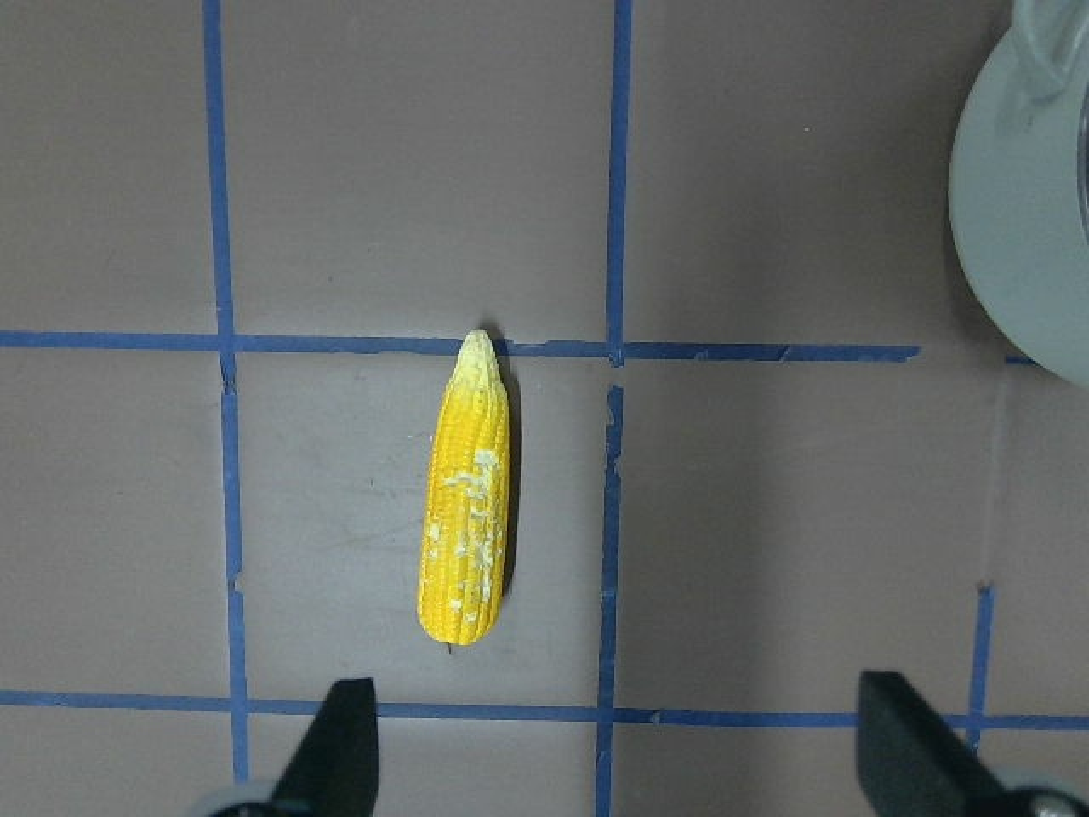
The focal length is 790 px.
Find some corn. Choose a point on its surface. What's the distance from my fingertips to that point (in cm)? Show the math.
Where the fingertips would meet: at (610, 694), depth: about 16.0 cm
Corn: at (463, 552), depth: about 45.1 cm
Forward = object depth - fingertip depth = 45.1 - 16.0 = 29.1 cm
Right of the fingertips: about -6.1 cm
Down from the fingertips: about 2.3 cm
Total distance = sqrt(forward^2 + right^2 + down^2) = sqrt(29.1^2 + (-6.1)^2 + 2.3^2) = 29.8 cm
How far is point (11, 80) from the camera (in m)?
0.463
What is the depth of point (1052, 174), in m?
0.358
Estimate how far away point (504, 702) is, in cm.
51.5
